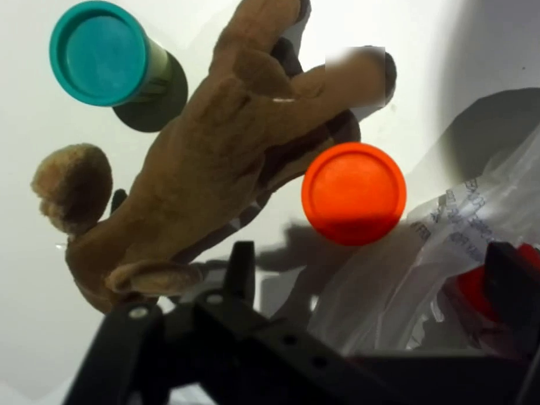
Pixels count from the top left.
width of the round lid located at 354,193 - 5.1cm.
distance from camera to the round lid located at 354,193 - 20.9cm.
